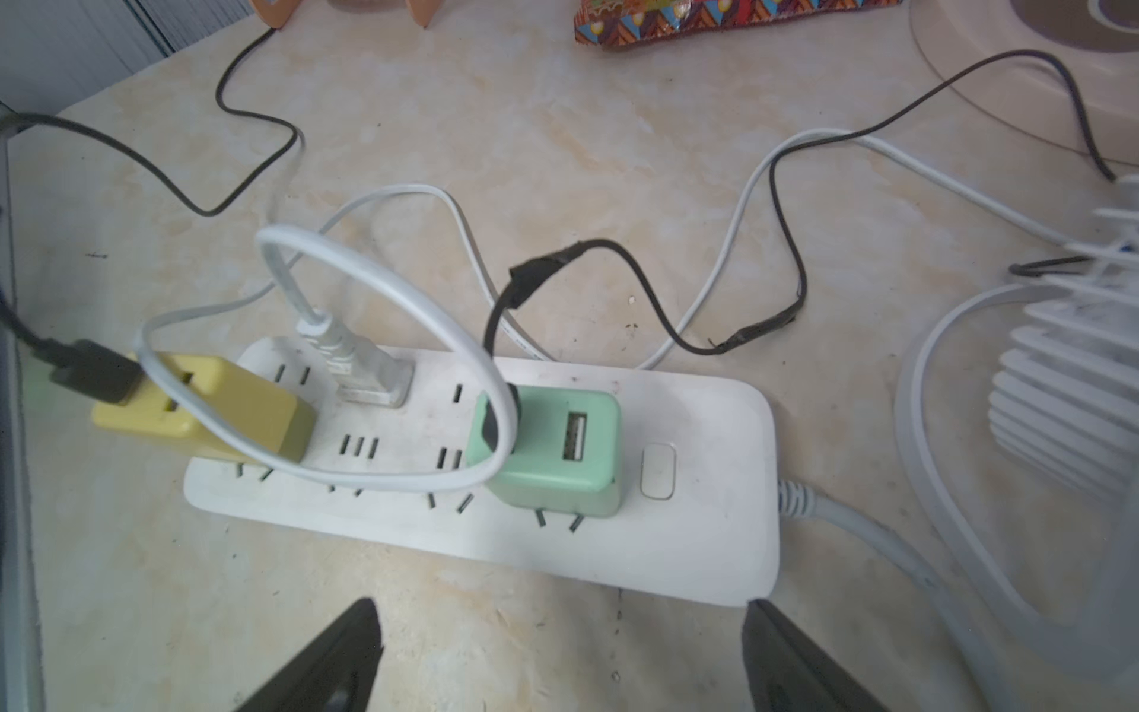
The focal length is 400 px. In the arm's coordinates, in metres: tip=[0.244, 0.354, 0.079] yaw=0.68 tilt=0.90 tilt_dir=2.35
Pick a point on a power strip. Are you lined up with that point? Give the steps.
Power strip: at (690, 540)
Spot straight below the gripper: (586, 588)
Gap right in the picture ~ 0.036 m
Gap up in the picture ~ 0.014 m
Picture right, in the arm's axes = (cos(yaw), sin(yaw)) = (cos(0.68), sin(0.68)) = (0.778, 0.629)
Picture up, in the arm's axes = (-sin(yaw), cos(yaw)) = (-0.629, 0.778)
Move = gap right * picture right + gap up * picture up = 0.036 * (0.778, 0.629) + 0.014 * (-0.629, 0.778) = (0.019, 0.034) m
Goal = tip + move = (0.244, 0.354) + (0.019, 0.034) = (0.263, 0.388) m
Distance to move = sqrt(0.019**2 + 0.034**2) = 0.039 m
Lined up (within 0.02 m)? 0.039 >= 0.02, so no
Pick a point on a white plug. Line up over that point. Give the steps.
White plug: at (374, 377)
Spot straight below the gripper: (586, 588)
Gap right in the picture ~ -0.074 m
Gap up in the picture ~ 0.065 m
Picture right, in the arm's axes = (cos(yaw), sin(yaw)) = (cos(0.68), sin(0.68)) = (0.778, 0.629)
Picture up, in the arm's axes = (-sin(yaw), cos(yaw)) = (-0.629, 0.778)
Move = gap right * picture right + gap up * picture up = -0.074 * (0.778, 0.629) + 0.065 * (-0.629, 0.778) = (-0.098, 0.004) m
Goal = tip + move = (0.244, 0.354) + (-0.098, 0.004) = (0.146, 0.358) m
Distance to move = sqrt((-0.098)**2 + 0.004**2) = 0.098 m
Lined up before the move (within 0.02 m)? 0.098 >= 0.02, so no
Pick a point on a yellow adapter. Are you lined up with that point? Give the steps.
Yellow adapter: at (270, 416)
Spot straight below the gripper: (586, 588)
Gap right in the picture ~ -0.107 m
Gap up in the picture ~ 0.051 m
Picture right, in the arm's axes = (cos(yaw), sin(yaw)) = (cos(0.68), sin(0.68)) = (0.778, 0.629)
Picture up, in the arm's axes = (-sin(yaw), cos(yaw)) = (-0.629, 0.778)
Move = gap right * picture right + gap up * picture up = -0.107 * (0.778, 0.629) + 0.051 * (-0.629, 0.778) = (-0.115, -0.028) m
Goal = tip + move = (0.244, 0.354) + (-0.115, -0.028) = (0.129, 0.326) m
Distance to move = sqrt((-0.115)**2 + (-0.028)**2) = 0.118 m
Lined up (within 0.02 m)? 0.118 >= 0.02, so no
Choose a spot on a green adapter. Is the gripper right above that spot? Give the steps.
Green adapter: at (559, 473)
Spot straight below the gripper: (586, 588)
Gap right in the picture ~ -0.001 m
Gap up in the picture ~ 0.026 m
Picture right, in the arm's axes = (cos(yaw), sin(yaw)) = (cos(0.68), sin(0.68)) = (0.778, 0.629)
Picture up, in the arm's axes = (-sin(yaw), cos(yaw)) = (-0.629, 0.778)
Move = gap right * picture right + gap up * picture up = -0.001 * (0.778, 0.629) + 0.026 * (-0.629, 0.778) = (-0.017, 0.020) m
Goal = tip + move = (0.244, 0.354) + (-0.017, 0.020) = (0.227, 0.374) m
Distance to move = sqrt((-0.017)**2 + 0.020**2) = 0.026 m
Lined up (within 0.02 m)? 0.026 >= 0.02, so no
